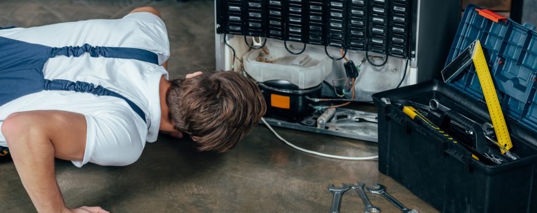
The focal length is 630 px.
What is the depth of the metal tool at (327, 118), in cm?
270.7
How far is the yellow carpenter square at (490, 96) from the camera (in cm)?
217.0
